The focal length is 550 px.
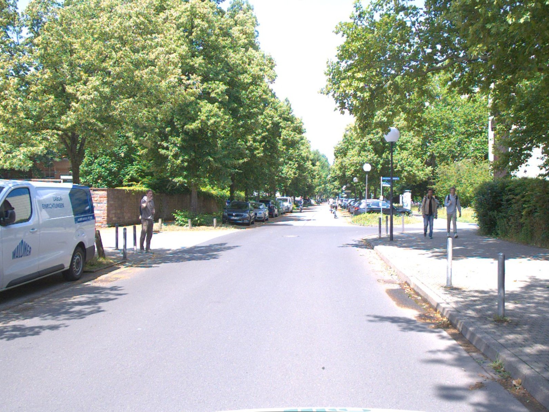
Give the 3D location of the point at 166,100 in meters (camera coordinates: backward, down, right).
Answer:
(-15.75, -2.84, -3.03)

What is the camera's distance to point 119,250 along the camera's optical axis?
1812 cm

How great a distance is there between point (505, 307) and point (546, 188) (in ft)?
38.2

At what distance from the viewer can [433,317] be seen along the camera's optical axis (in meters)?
7.54

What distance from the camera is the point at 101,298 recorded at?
9.22 meters

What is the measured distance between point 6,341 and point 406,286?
6.66m

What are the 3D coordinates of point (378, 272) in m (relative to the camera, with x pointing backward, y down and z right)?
(-12.21, 1.41, 2.32)

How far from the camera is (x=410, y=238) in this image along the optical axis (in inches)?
821

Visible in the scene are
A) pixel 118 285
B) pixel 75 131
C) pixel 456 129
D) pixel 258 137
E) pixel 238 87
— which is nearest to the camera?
pixel 118 285

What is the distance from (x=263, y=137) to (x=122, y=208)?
45.8ft

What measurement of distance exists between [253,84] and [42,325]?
84.5 ft

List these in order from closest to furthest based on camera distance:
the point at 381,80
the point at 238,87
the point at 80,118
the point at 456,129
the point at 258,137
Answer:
the point at 80,118 → the point at 381,80 → the point at 238,87 → the point at 258,137 → the point at 456,129

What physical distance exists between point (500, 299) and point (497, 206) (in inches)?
571

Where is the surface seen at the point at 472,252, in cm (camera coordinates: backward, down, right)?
(-1494, 121, 541)

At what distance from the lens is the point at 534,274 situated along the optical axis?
10.4 meters

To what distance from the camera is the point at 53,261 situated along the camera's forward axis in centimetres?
1025

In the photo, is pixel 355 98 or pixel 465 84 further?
pixel 465 84

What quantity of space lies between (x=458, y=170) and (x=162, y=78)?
157 feet

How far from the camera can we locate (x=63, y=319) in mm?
7682

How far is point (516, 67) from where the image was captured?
1388 centimetres

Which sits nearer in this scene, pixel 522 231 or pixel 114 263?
pixel 114 263

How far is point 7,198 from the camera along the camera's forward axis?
901 centimetres

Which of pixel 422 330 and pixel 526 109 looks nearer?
pixel 422 330
